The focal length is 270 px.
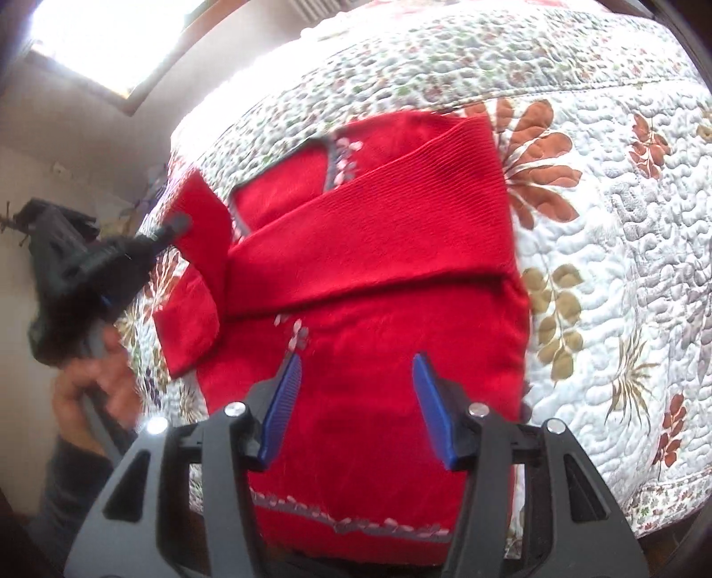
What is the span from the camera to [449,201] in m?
0.218

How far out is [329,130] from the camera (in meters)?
0.281

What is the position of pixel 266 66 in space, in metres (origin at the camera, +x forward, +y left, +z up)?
(0.840, 0.402, 0.990)

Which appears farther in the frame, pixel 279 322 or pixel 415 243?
pixel 279 322

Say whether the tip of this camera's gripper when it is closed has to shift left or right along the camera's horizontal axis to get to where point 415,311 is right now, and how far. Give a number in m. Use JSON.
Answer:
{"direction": "right", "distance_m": 0.048}

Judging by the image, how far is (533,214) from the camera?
0.196m

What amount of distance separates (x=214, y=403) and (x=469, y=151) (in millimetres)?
445

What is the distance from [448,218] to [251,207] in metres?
0.250

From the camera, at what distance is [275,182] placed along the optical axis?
312mm

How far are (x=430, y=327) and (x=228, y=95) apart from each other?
1329 mm

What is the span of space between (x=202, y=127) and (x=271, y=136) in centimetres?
101.9

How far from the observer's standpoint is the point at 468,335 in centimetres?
20.4

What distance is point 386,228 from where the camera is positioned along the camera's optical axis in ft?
0.803

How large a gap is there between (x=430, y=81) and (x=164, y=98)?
213.3 centimetres

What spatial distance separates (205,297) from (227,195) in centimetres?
15.7

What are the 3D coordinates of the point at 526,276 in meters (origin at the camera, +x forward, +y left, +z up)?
(0.197, -0.142, 0.012)

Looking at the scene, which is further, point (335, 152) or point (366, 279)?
point (335, 152)

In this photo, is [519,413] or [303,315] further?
[303,315]

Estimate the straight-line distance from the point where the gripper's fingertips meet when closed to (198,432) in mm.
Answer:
81

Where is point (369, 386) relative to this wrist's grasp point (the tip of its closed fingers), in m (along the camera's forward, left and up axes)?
(0.105, -0.009, -0.050)

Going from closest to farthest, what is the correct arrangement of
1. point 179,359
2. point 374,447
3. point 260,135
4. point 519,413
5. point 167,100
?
point 519,413, point 374,447, point 260,135, point 179,359, point 167,100

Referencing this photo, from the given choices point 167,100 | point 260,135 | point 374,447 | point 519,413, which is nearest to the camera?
point 519,413

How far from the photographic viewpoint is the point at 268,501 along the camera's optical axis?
0.291 metres

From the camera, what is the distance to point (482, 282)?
0.670 feet

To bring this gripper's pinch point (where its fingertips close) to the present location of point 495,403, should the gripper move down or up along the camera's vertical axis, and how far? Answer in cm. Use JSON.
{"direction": "down", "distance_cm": 5.4}

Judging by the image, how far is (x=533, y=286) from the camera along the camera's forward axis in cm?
19.2

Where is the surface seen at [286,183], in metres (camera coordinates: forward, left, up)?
(0.303, 0.086, 0.130)
